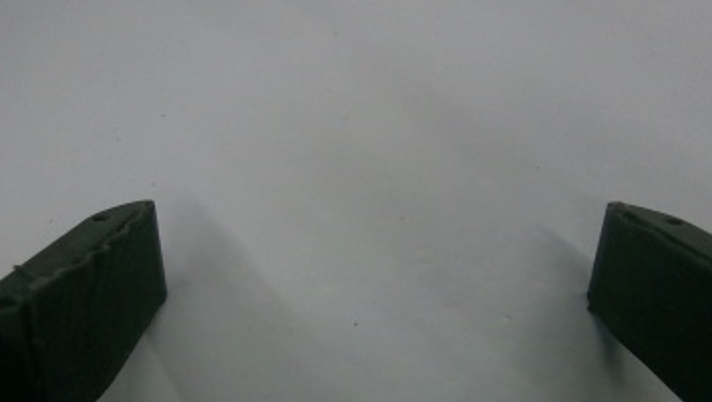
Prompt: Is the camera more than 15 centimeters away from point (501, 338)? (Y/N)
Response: N

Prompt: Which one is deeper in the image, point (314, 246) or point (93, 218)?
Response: point (314, 246)

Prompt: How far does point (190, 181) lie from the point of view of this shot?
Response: approximately 11.5 centimeters

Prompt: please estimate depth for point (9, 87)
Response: approximately 12.6 centimeters

